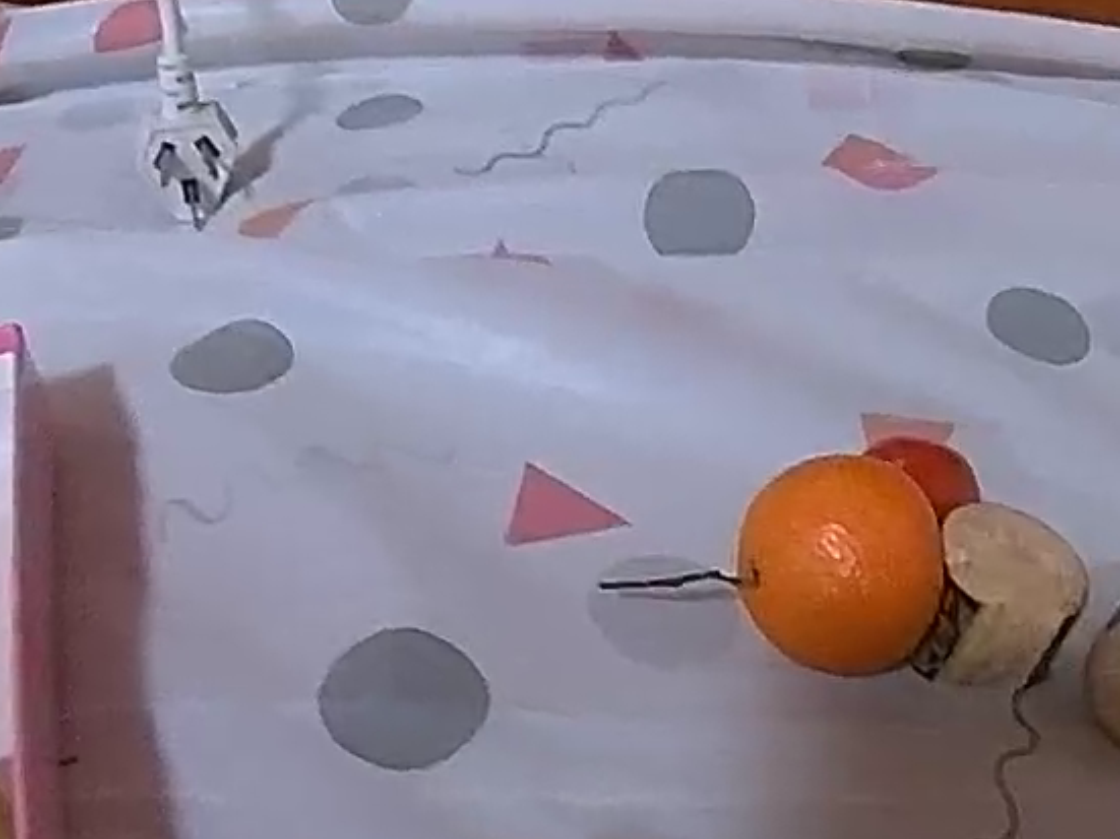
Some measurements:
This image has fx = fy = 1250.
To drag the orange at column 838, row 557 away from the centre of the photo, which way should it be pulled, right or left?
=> right
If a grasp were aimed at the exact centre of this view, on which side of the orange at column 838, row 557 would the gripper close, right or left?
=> left
